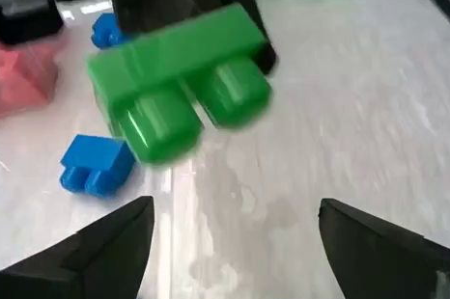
the blue block seen at (98, 160) grasp width (millimetres):
71
the small green studded plastic brick seen at (186, 62) vs the blue block seen at (98, 160) farther:
blue block
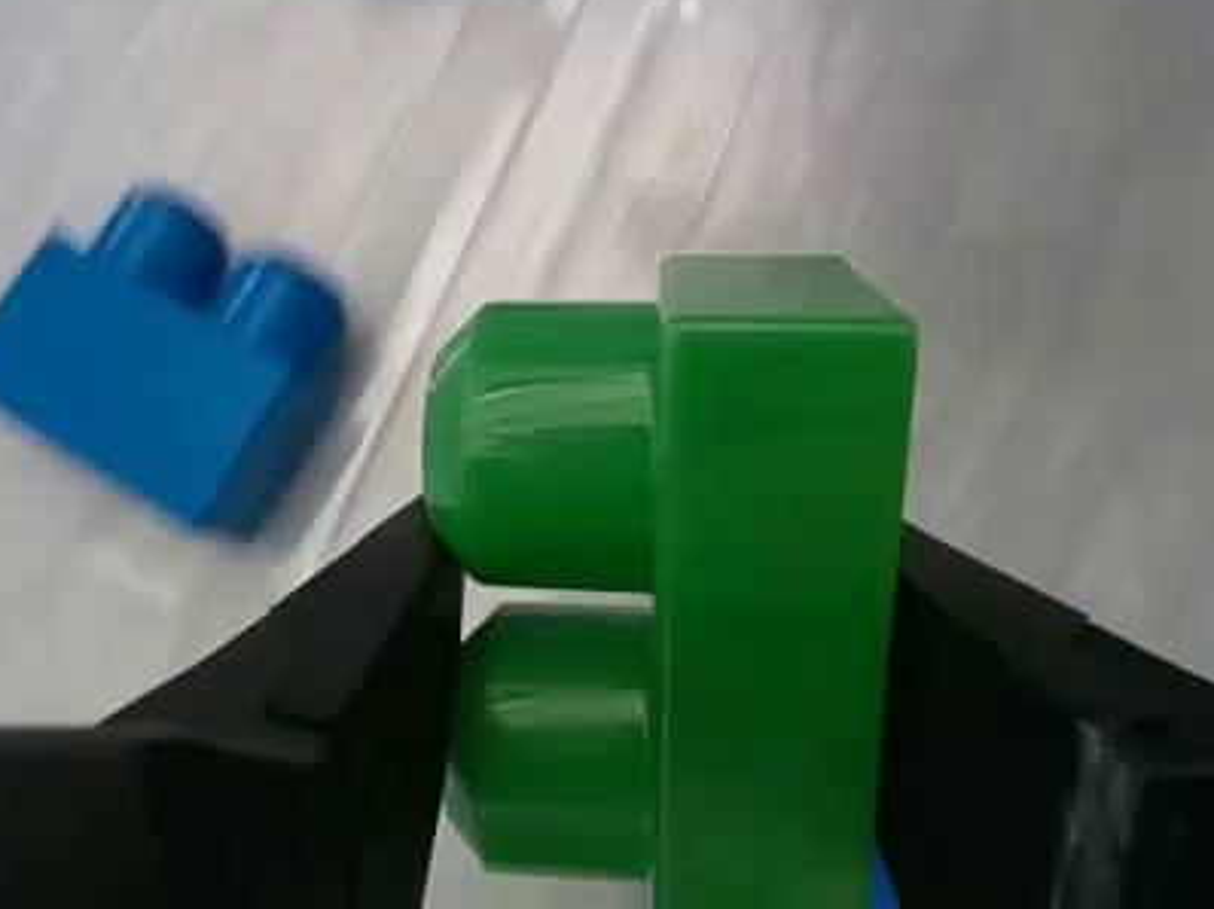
the blue block seen at (154, 355) vs the green block seen at (669, 440) farther:
blue block
